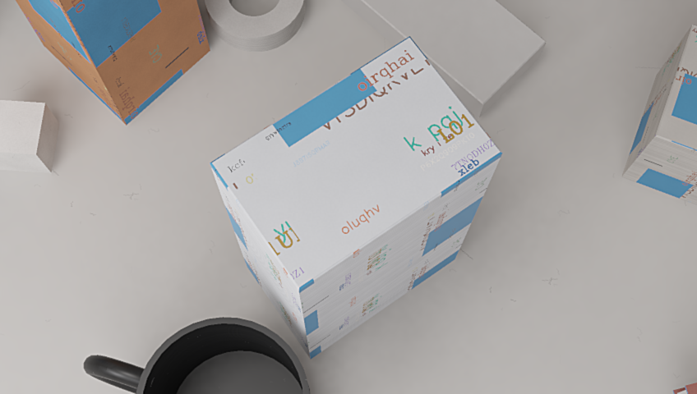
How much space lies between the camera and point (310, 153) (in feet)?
1.298

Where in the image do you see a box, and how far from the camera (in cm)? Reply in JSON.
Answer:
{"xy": [357, 194], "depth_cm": 39.1}

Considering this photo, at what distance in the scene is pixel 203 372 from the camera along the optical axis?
0.536 m

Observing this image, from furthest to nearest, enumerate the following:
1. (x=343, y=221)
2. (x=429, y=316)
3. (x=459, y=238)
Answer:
(x=429, y=316) > (x=459, y=238) > (x=343, y=221)

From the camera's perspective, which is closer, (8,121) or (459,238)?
(459,238)

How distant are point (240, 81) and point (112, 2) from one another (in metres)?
0.129

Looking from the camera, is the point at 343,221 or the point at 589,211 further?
the point at 589,211

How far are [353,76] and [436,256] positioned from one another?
5.45 inches

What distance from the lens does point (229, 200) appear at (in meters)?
0.413

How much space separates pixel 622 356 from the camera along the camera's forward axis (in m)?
0.545

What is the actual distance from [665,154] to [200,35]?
267 millimetres

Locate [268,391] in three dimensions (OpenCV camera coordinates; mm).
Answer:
(-43, 104, 534)

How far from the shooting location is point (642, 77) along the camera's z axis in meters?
0.597

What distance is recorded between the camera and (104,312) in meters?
0.550

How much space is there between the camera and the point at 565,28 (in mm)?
606

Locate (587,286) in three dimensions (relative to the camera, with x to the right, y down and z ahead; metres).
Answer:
(0.133, 0.050, 0.557)

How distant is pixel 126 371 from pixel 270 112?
18.8cm

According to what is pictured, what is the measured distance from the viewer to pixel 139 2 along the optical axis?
49.6 cm
